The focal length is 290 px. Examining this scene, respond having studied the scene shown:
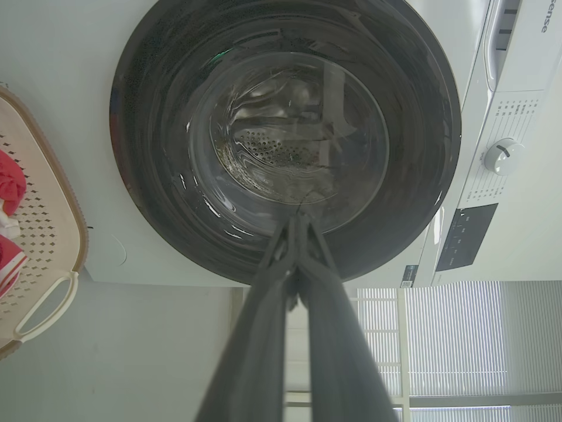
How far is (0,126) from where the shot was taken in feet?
1.298

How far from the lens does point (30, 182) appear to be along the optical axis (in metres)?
0.450

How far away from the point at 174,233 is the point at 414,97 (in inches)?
16.49

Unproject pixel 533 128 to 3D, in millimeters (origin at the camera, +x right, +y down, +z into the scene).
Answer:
(382, -126, 386)

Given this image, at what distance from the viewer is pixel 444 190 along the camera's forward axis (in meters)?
0.396

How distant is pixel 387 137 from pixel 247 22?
0.236 metres

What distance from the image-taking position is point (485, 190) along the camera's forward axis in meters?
0.451

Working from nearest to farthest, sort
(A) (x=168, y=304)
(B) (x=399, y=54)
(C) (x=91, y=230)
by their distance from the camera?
1. (B) (x=399, y=54)
2. (C) (x=91, y=230)
3. (A) (x=168, y=304)

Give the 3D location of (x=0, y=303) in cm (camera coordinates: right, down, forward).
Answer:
(-38.6, 12.8, 41.4)

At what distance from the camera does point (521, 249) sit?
20.68 inches

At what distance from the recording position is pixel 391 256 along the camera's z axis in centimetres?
47.1

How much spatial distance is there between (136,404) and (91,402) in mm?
208

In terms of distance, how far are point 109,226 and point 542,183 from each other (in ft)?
2.594

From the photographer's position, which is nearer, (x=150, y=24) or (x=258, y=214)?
(x=150, y=24)

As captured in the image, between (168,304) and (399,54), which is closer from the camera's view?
(399,54)

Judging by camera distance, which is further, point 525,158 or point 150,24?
point 525,158

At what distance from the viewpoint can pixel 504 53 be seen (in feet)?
1.072

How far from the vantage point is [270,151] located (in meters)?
0.488

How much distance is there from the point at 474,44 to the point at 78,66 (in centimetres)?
53.1

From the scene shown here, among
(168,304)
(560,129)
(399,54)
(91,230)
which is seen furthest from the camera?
(168,304)

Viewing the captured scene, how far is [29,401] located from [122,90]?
59.7cm

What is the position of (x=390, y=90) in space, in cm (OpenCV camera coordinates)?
(14.1, -15.6, 35.4)

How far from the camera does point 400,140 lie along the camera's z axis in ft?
1.281
